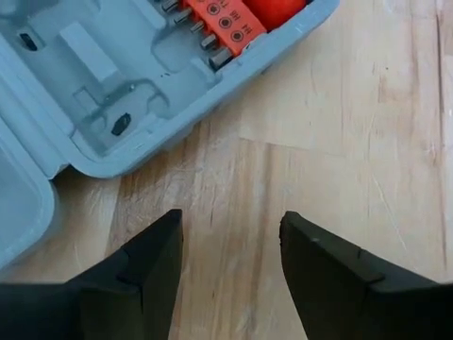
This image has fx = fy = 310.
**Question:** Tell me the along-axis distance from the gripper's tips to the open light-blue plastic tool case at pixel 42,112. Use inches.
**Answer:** 0.2 inches

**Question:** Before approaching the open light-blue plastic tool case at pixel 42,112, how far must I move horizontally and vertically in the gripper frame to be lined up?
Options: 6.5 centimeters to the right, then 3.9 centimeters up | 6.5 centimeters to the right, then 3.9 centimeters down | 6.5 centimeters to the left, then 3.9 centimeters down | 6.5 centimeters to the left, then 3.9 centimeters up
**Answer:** 6.5 centimeters to the left, then 3.9 centimeters up

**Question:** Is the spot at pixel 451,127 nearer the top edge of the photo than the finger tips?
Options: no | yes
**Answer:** yes

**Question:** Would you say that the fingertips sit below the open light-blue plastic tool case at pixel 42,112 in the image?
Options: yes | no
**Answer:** yes

